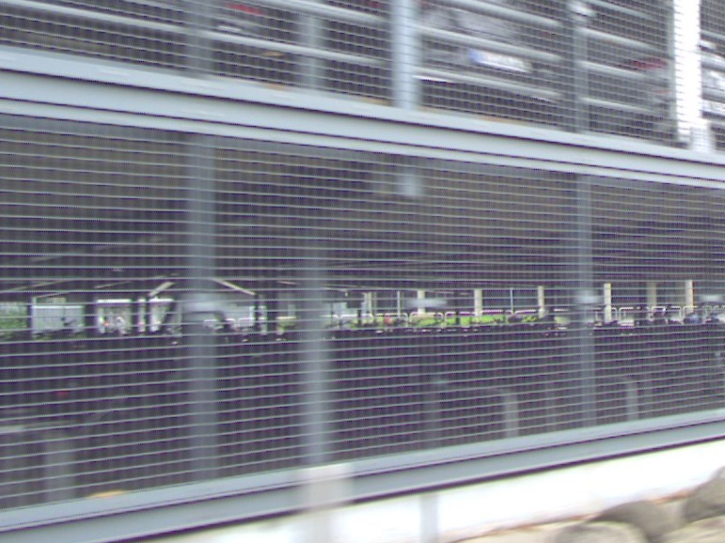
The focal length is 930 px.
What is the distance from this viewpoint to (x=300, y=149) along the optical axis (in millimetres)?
4992

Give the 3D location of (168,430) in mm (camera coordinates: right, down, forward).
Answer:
(-2319, 1891, 12030)

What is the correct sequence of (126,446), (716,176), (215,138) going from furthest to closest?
1. (126,446)
2. (716,176)
3. (215,138)

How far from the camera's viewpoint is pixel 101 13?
458 cm

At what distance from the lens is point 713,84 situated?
7738 mm

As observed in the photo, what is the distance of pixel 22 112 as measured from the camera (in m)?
4.09

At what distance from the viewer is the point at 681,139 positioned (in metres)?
6.37

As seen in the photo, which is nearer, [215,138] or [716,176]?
[215,138]

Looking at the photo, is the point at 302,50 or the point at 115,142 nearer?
the point at 115,142

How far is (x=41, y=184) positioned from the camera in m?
6.93

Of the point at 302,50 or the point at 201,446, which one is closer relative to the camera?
the point at 302,50

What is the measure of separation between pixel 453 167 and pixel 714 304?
229 cm

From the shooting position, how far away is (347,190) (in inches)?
229

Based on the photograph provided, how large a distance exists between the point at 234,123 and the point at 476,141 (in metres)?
1.45

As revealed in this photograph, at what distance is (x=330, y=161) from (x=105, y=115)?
4.74ft

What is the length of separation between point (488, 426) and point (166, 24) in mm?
7450

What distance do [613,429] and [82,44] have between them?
7.53 meters

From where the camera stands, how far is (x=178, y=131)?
15.2ft

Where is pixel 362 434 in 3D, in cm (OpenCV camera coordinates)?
(3, 183, 1105)

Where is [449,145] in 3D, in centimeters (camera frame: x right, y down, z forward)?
(50, -68, 518)

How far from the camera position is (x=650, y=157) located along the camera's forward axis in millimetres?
6095

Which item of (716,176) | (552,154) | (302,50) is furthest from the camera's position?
(716,176)

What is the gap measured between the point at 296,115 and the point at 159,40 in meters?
0.78
